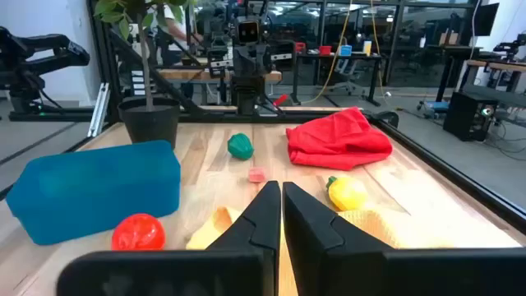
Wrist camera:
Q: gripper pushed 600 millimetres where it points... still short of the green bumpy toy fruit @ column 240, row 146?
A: no
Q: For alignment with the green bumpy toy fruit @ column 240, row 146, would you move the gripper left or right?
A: Going by the photo, left.
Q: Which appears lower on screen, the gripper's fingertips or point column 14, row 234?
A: Point column 14, row 234 is lower in the camera image.
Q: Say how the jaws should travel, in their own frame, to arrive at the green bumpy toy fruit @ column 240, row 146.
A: It's 51 millimetres left, 125 millimetres down and 391 millimetres forward in the gripper's frame.
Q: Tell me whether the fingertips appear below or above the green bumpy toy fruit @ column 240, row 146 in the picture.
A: In the picture, the fingertips are below the green bumpy toy fruit @ column 240, row 146.
